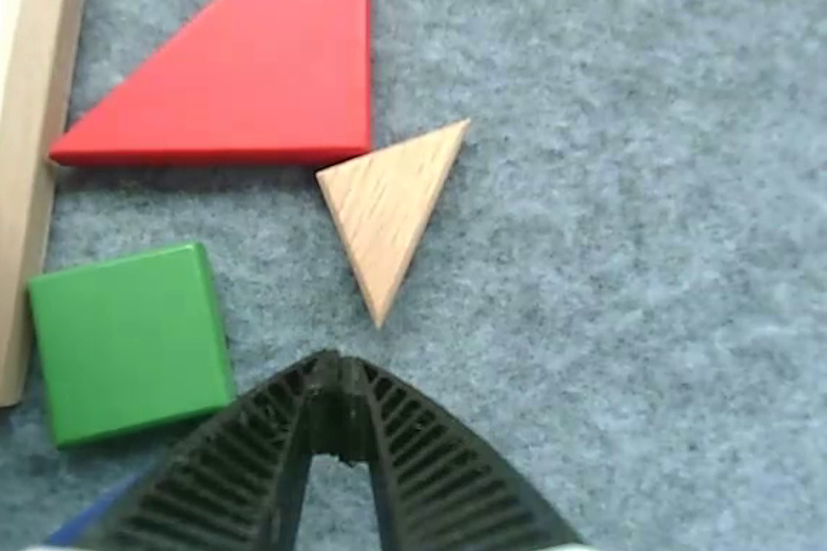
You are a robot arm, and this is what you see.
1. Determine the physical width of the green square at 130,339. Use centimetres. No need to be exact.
4 cm.
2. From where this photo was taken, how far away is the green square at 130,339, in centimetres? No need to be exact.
13 cm.
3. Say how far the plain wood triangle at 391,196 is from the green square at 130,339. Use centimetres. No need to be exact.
6 cm.
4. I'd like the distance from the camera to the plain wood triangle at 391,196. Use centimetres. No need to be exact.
13 cm.
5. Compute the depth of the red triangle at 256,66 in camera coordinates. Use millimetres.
137 mm.
